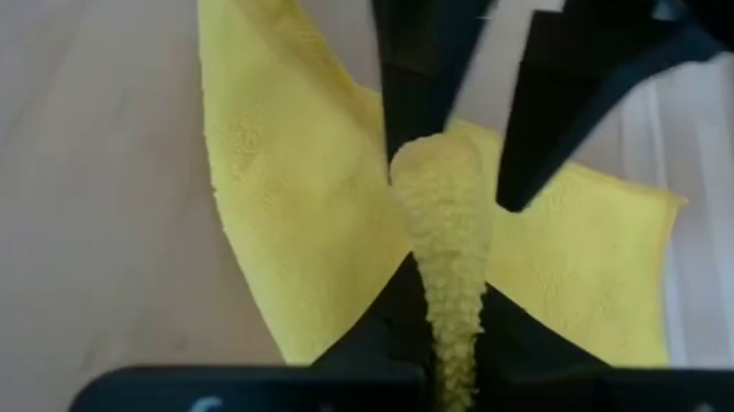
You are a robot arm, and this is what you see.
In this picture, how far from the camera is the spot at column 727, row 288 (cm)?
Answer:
about 27.7 centimeters
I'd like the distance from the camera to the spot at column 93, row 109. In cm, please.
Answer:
about 14.9 centimeters
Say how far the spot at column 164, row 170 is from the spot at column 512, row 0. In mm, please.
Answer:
about 217 millimeters
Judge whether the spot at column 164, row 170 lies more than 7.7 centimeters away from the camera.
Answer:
yes
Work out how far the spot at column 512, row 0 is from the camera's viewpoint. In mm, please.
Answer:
about 259 millimeters
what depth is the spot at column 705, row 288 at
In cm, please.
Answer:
about 26.7 centimeters
